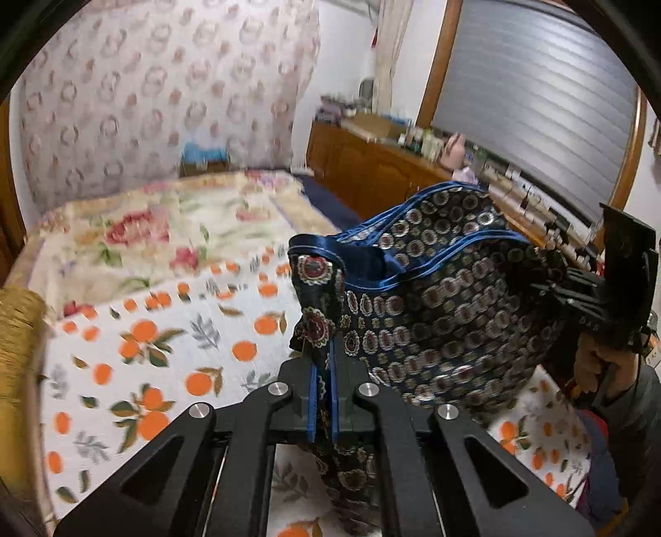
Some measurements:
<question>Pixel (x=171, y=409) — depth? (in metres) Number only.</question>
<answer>0.141</answer>
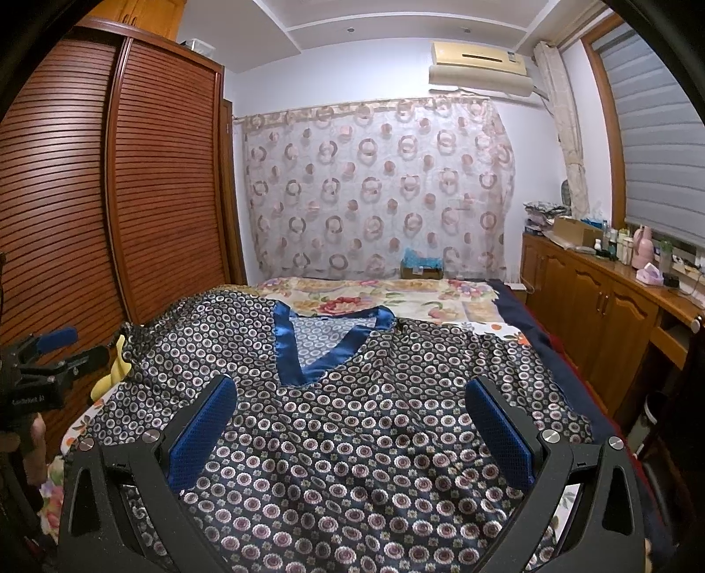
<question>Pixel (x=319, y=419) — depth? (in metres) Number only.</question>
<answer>0.277</answer>
